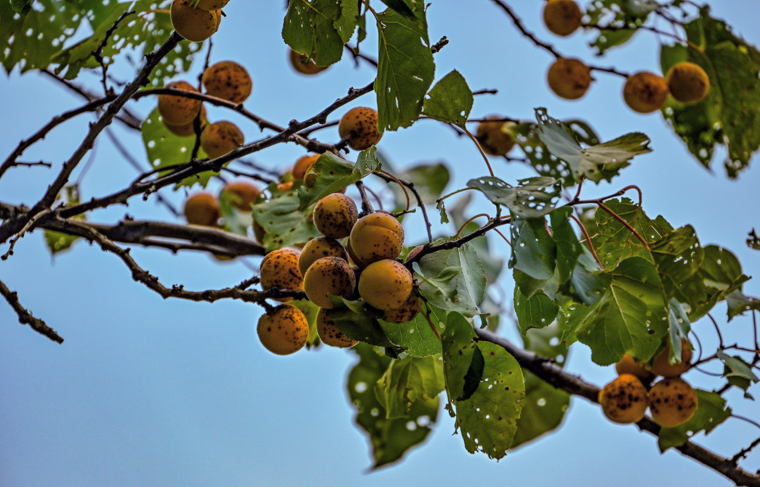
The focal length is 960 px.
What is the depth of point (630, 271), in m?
0.63
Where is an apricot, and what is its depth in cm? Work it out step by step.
Position in the image: (385, 284)
Opposite edges: (358, 285), (411, 283)
Apparent size = sqrt((411 - 358)^2 + (285 - 283)^2) = 53 px
Real size ≈ 3.3 cm
Depth = focal length * real size / apparent size = 960 * 3.3 / 53 = 59.8 cm
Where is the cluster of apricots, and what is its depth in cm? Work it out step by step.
Position in the image: (337, 275)
Opposite edges: (258, 334), (401, 228)
Apparent size = sqrt((401 - 258)^2 + (334 - 228)^2) = 178 px
Real size ≈ 11.9 cm
Depth = focal length * real size / apparent size = 960 * 11.9 / 178 = 64.2 cm
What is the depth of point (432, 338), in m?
0.68
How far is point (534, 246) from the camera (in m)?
0.59
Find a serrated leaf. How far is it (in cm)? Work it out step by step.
Position in the image: (402, 69)
Opposite edges: (396, 128), (405, 17)
Apparent size = sqrt((405 - 396)^2 + (128 - 17)^2) = 111 px
Real size ≈ 7.3 cm
Depth = focal length * real size / apparent size = 960 * 7.3 / 111 = 63.1 cm
